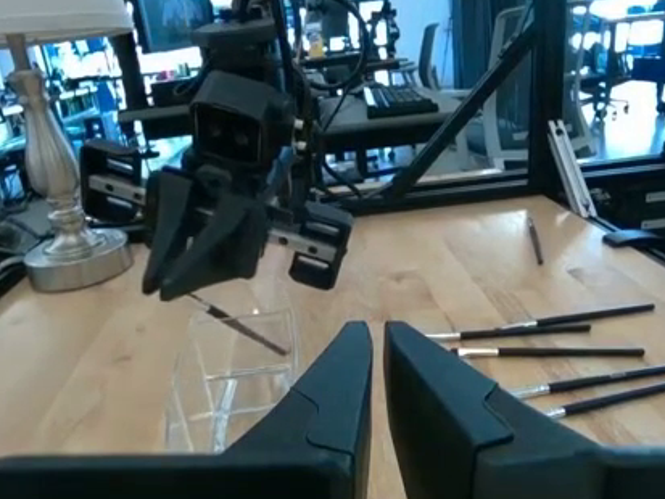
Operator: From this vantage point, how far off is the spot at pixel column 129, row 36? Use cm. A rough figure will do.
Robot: ~110 centimetres
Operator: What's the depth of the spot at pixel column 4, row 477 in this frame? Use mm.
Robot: ~35 millimetres
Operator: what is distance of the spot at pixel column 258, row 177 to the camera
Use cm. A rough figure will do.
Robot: ~34 centimetres
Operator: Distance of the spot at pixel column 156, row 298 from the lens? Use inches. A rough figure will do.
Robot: ~23 inches
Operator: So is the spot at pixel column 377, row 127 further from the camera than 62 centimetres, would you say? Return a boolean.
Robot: True
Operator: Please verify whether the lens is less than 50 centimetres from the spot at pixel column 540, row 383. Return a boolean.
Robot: True
